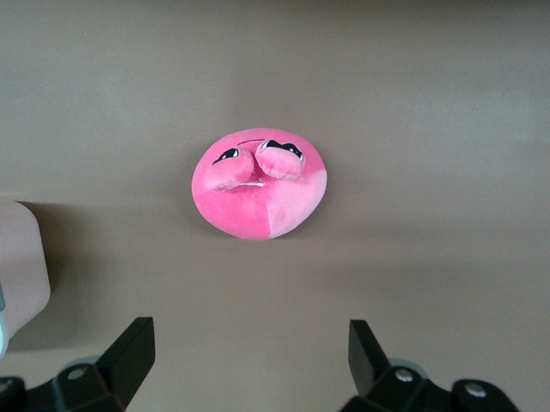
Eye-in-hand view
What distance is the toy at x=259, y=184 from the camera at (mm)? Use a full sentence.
The camera sees the toy at x=259, y=184 at a depth of 393mm.

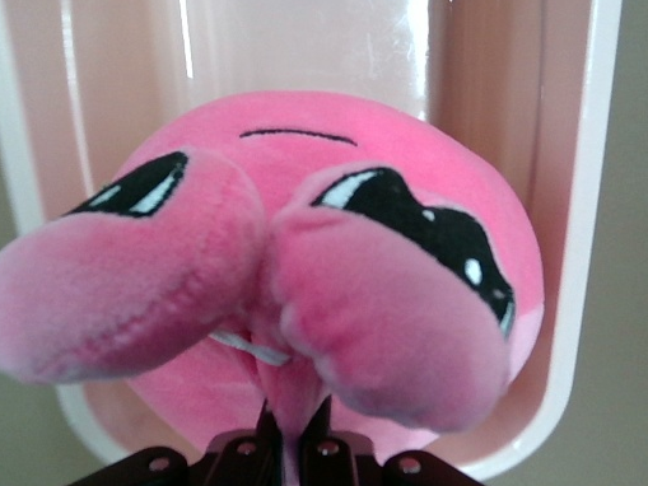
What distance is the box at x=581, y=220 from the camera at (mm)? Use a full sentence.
The camera sees the box at x=581, y=220 at a depth of 201mm.

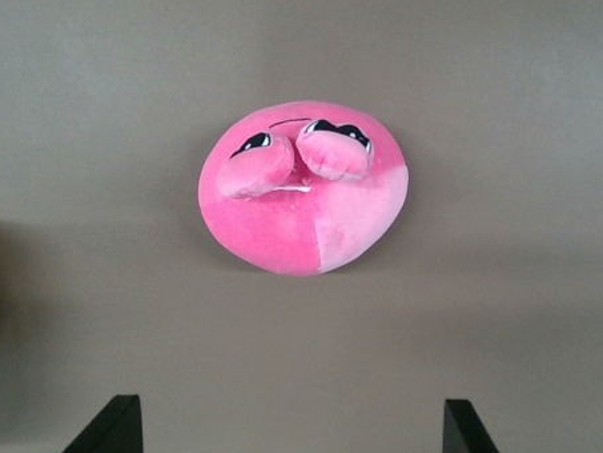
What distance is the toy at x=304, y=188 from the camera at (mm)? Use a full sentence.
The camera sees the toy at x=304, y=188 at a depth of 389mm.

